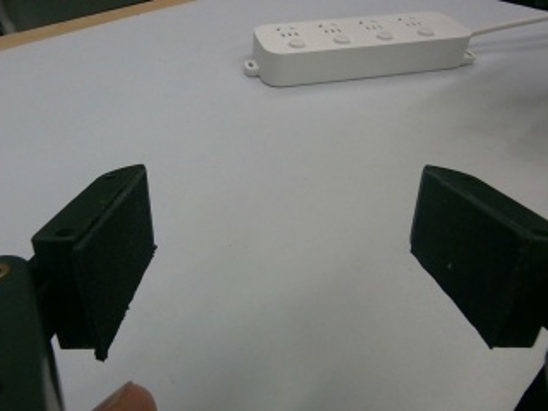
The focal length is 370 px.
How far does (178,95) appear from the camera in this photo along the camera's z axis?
0.326 metres

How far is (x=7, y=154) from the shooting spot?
0.261 metres

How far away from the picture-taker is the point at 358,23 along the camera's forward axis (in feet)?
1.200

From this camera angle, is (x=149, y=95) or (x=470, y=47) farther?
(x=470, y=47)

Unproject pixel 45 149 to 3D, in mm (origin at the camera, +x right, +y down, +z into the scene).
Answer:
(-169, -41, 266)

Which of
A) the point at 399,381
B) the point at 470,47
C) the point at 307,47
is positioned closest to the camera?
the point at 399,381

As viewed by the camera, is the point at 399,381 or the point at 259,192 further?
the point at 259,192

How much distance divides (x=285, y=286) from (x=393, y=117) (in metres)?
0.186

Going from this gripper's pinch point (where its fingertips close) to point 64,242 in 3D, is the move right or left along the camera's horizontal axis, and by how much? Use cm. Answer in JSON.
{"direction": "left", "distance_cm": 3.9}

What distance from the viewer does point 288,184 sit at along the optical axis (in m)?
0.245

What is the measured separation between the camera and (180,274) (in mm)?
193

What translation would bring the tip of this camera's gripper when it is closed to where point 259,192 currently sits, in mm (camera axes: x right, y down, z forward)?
(-9, -4, 131)

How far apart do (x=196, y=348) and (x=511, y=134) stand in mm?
279

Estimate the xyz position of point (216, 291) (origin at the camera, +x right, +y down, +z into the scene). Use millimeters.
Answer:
(-29, 44, 186)

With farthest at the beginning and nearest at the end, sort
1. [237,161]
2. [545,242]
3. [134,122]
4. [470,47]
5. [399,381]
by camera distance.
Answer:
[470,47], [134,122], [237,161], [399,381], [545,242]

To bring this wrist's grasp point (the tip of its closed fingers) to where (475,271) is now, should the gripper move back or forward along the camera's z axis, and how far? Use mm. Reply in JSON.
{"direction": "back", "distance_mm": 22}

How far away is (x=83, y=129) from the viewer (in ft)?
0.938

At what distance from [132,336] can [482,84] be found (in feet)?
1.172

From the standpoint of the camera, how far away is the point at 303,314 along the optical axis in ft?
0.588

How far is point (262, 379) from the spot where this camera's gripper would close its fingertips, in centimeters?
9.3

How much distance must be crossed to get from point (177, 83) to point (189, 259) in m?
0.205

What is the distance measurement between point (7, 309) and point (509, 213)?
98mm

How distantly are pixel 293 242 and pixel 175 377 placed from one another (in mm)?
93

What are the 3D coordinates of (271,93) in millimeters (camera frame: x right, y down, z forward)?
(-3, -99, 330)

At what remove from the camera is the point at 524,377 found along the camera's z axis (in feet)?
0.531

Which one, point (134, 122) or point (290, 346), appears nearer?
point (290, 346)

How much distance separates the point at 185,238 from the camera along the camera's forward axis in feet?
0.689
